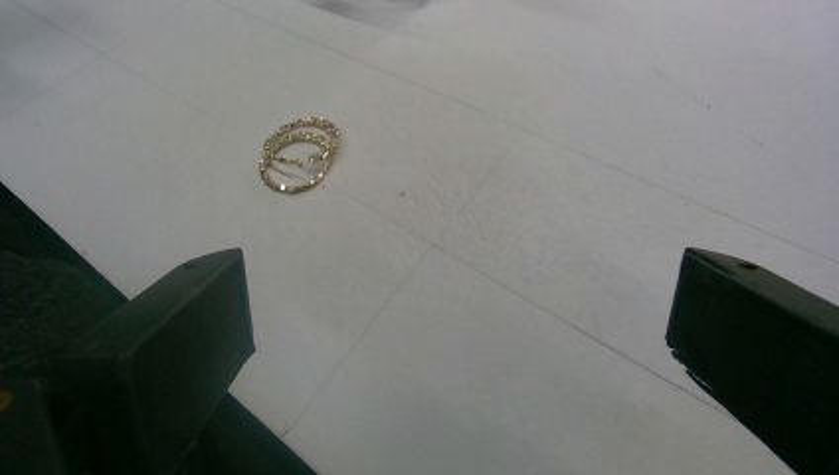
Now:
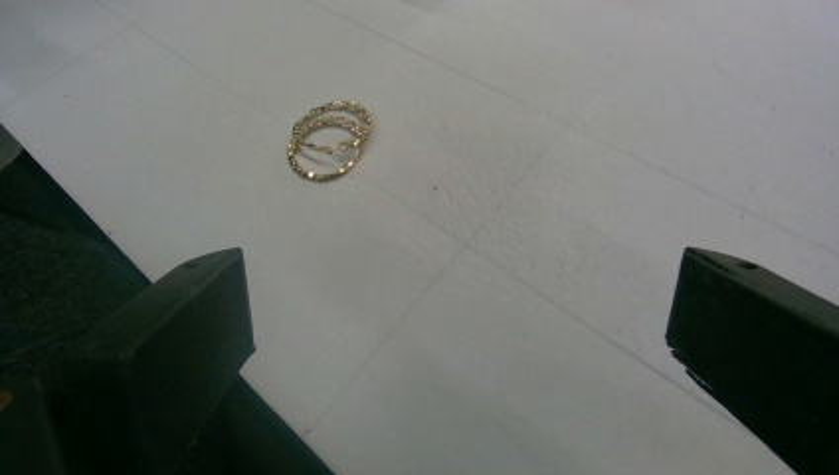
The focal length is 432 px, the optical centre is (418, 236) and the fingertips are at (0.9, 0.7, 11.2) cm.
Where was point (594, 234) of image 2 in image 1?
[553, 229]
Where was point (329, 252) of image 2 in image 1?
[302, 259]
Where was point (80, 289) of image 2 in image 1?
[55, 310]
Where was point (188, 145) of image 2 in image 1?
[161, 165]
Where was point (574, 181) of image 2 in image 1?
[533, 181]
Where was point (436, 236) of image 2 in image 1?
[404, 238]
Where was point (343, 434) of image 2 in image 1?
[321, 432]
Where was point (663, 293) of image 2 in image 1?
[620, 281]
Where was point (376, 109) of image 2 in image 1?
[344, 123]
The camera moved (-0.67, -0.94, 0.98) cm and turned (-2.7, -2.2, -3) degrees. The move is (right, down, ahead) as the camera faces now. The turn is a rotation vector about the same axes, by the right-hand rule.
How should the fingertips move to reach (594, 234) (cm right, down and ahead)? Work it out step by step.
Same point in image 1: (553, 229)
Lens distortion: small
Corrected for the turn = (553, 229) rotated by (2.7, 2.2, 3) degrees = (572, 216)
Disparity in x = 572 - 594 = -22 px
Pixels from centre = 572 - 418 = 154 px
Depth = (focal length * move right - pixels from centre * move ahead) / disparity = (432 * (-0.67) - 154 * 0.98) / (-22) = (-289.44 - 150.92) / (-22) = -440.36 / (-22) = 20.0 cm
Right of the camera = (x - centre x) * depth / focal length = (594 - 418) * 20.0 / 432 = 8.1 cm
Down from the camera = (y - centre y) * depth / focal length = (234 - 236) * 20.0 / 432 = -0.1 cm
From the fingertips = (right, down, depth) - fingertips = (8.1, -0.1, 20.0) - (0.9, 0.7, 11.2) = (7.2, -0.8, 8.8) cm
Would the fingertips close on that exact spot? no
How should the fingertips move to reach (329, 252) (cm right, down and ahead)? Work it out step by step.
Same point in image 1: (302, 259)
Lens distortion: small
Corrected for the turn = (302, 259) rotated by (2.7, 2.2, 3) degrees = (319, 233)
Disparity in y = 233 - 252 = -19 px
Pixels from centre = 233 - 236 = -3 px
Depth = (focal length * move down - pixels from centre * move ahead) / disparity = (432 * (-0.94) - (-3) * 0.98) / (-19) = (-406.08 - (-2.94)) / (-19) = -403.14 / (-19) = 21.2 cm
Right of the camera = (x - centre x) * depth / focal length = (329 - 418) * 21.2 / 432 = -4.4 cm
Down from the camera = (y - centre y) * depth / focal length = (252 - 236) * 21.2 / 432 = 0.8 cm
From the fingertips = (right, down, depth) - fingertips = (-4.4, 0.8, 21.2) - (0.9, 0.7, 11.2) = (-5.3, 0.1, 10.0) cm
Would the fingertips close on that exact spot? no
